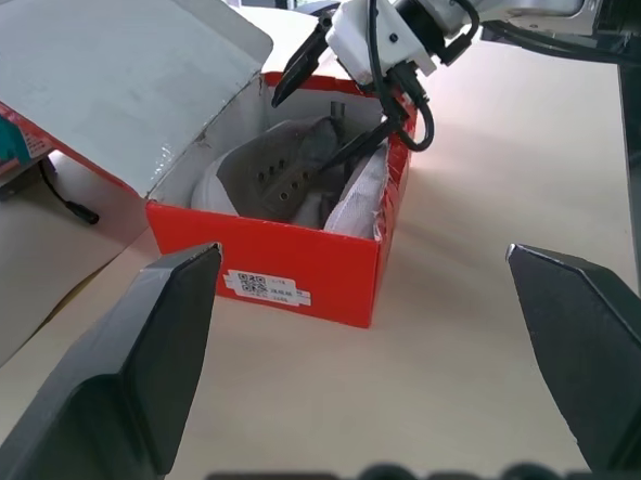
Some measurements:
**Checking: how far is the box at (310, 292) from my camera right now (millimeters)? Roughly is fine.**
Roughly 268 millimetres from the viewpoint.

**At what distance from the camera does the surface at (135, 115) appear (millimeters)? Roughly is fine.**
Around 268 millimetres.

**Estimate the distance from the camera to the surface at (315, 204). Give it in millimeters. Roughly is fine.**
It's roughly 329 millimetres from the lens.

